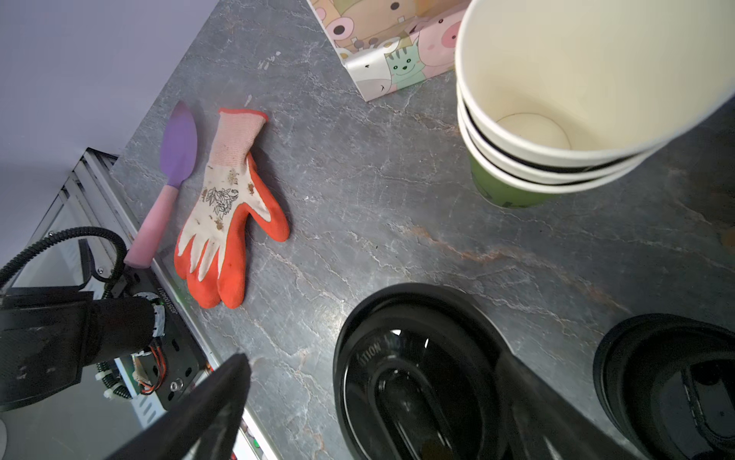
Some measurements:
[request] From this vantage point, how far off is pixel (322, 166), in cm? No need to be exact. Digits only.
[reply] 29
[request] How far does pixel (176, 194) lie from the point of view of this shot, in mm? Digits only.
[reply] 347
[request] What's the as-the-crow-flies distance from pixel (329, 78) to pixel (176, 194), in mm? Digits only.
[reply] 250
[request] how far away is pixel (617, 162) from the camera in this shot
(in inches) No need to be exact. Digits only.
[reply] 4
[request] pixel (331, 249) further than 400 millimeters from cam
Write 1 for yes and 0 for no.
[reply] 0
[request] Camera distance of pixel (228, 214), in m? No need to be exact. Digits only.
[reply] 0.29
